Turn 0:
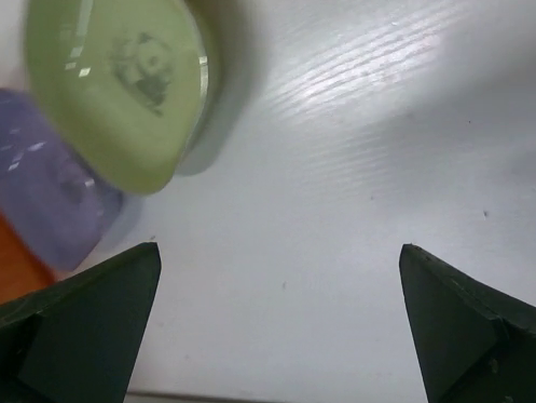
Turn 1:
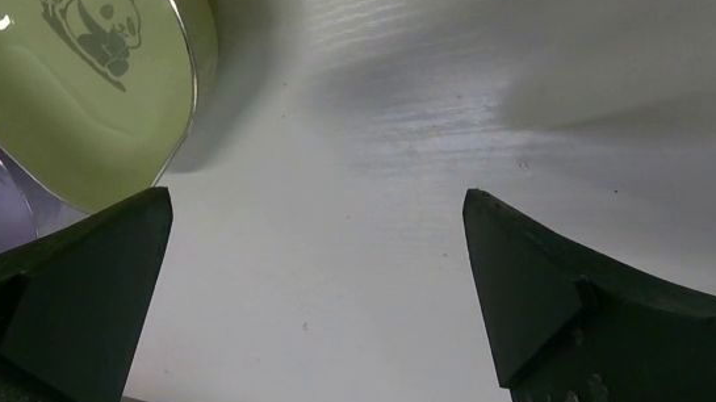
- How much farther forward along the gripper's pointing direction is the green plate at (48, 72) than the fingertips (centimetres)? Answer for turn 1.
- 9.9 cm.
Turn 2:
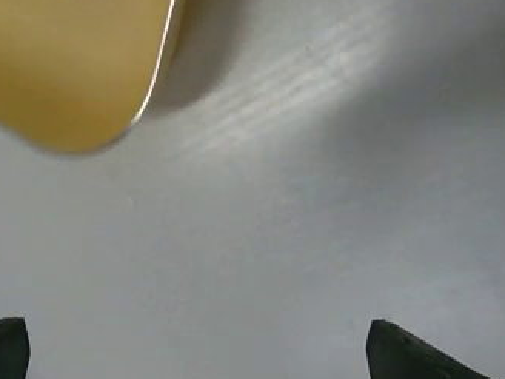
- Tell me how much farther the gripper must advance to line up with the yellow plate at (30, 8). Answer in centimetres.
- 15.9 cm.
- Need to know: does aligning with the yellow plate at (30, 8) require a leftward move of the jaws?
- Yes.
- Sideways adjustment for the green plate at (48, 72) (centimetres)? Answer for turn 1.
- 13.3 cm to the left.
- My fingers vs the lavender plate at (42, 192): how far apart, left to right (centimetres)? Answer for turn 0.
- 23.5 cm to the left.
